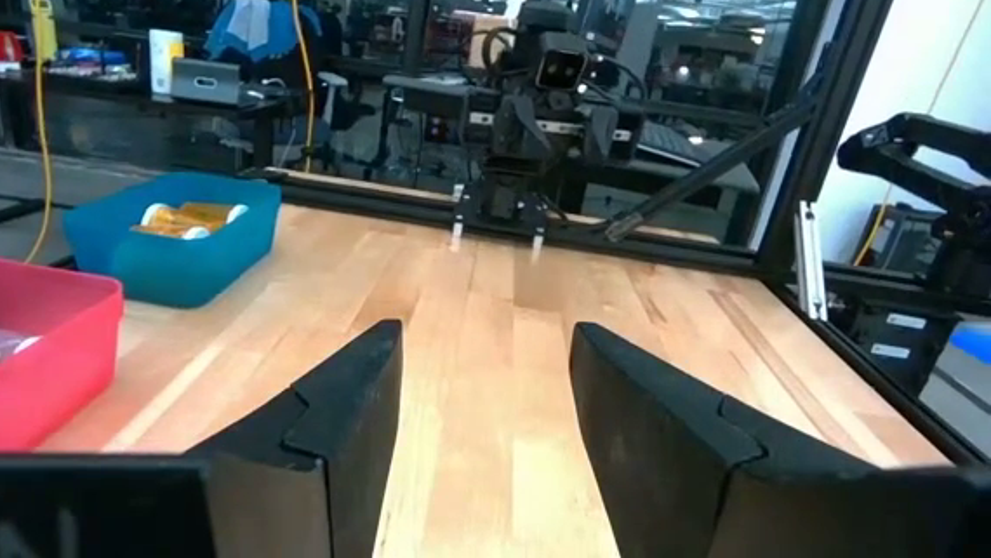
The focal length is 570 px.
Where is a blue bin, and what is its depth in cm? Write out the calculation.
Pixel: (174, 272)
Edges: (62, 224), (267, 250)
Span in pixels = √((267 − 62)² + (250 − 224)²) = 207 px
Physical span ≈ 18.9 cm
Depth = focal length × physical span ÷ span in pixels = 570 × 18.9 ÷ 207 = 52.0 cm
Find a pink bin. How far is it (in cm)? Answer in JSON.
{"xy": [11, 407], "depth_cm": 28.7}
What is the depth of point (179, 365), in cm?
41.1
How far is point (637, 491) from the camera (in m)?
0.08
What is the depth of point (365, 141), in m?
3.05
